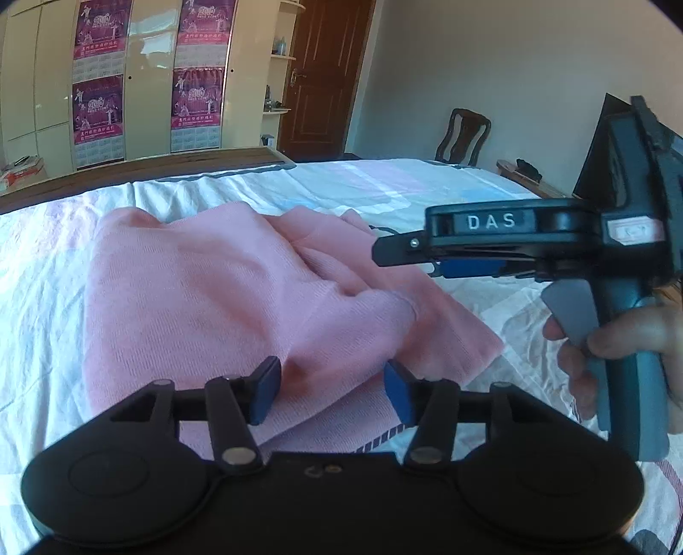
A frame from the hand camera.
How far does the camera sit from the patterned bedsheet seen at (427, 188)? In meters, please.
0.567 m
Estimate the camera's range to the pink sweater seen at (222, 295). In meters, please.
0.190 m
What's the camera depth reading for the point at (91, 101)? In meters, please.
1.407 m
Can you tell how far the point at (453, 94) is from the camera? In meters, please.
2.193 m
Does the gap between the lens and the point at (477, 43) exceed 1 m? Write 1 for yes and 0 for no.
1
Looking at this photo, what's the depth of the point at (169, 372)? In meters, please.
0.137 m
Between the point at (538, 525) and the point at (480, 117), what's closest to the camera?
the point at (538, 525)
